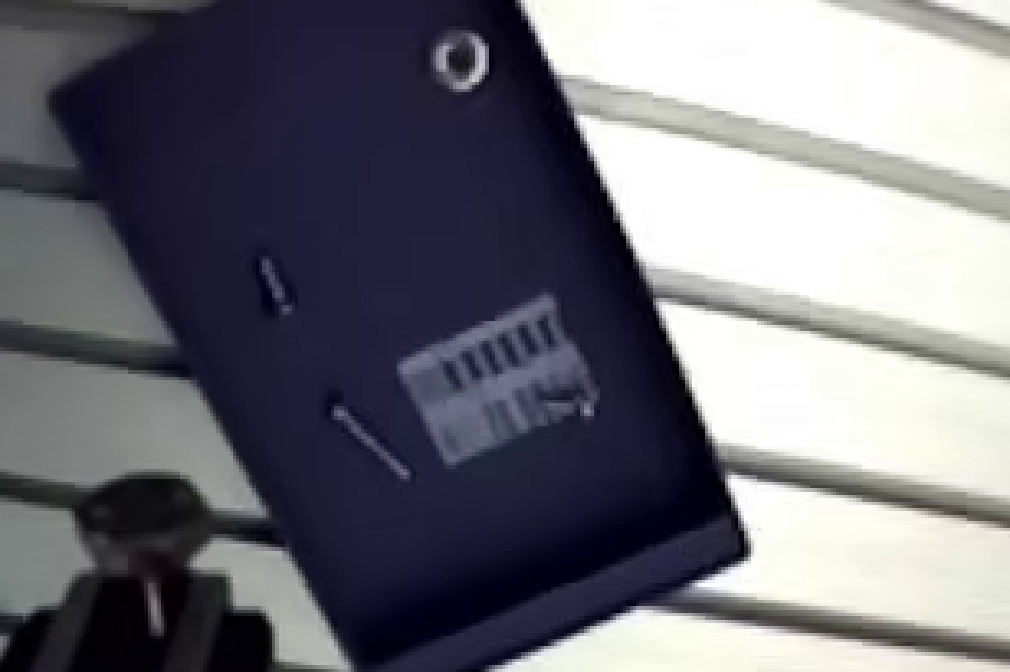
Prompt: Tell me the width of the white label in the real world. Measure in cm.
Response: roughly 3 centimeters

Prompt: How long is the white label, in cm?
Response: roughly 5 centimeters

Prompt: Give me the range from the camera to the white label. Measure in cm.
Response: roughly 37 centimeters

